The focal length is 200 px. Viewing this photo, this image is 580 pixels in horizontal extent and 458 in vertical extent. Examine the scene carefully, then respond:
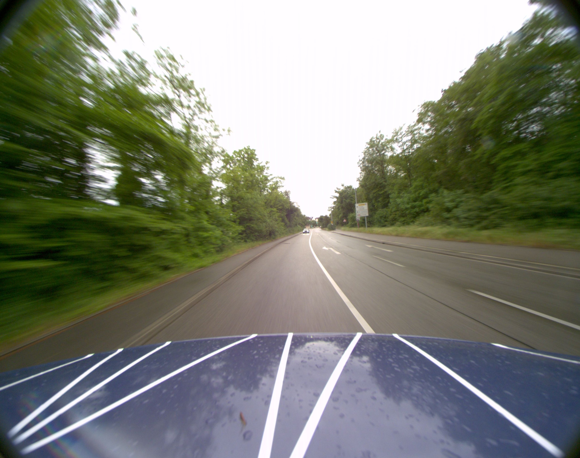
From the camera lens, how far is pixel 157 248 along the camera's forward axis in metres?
7.49

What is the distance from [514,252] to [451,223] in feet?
30.8

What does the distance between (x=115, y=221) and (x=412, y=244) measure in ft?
50.6

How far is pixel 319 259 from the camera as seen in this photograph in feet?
34.9

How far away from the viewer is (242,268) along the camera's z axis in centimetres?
825

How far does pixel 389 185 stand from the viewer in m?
33.8

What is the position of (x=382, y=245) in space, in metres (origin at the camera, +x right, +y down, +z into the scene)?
(7.04, 1.10, 15.63)

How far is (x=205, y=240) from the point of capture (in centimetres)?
1013

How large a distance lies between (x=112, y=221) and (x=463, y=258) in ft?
38.9

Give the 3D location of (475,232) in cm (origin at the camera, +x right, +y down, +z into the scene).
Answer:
(1111, 7, 1228)

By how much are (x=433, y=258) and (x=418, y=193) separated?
59.1ft

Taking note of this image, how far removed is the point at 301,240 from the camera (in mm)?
26418

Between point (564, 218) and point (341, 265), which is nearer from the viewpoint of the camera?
point (341, 265)

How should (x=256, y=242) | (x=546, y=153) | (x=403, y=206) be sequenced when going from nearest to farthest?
(x=546, y=153)
(x=256, y=242)
(x=403, y=206)

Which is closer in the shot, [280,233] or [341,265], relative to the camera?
[341,265]

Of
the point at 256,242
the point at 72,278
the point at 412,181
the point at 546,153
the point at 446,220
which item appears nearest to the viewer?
the point at 72,278

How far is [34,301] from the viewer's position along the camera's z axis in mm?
3742

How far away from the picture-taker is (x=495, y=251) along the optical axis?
9040 millimetres

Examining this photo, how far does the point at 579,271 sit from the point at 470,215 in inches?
361

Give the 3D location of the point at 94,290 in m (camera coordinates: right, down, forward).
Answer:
(-4.87, 1.47, 5.04)

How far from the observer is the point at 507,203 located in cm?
1088

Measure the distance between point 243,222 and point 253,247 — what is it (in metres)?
4.93

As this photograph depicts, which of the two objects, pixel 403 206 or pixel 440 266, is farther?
pixel 403 206
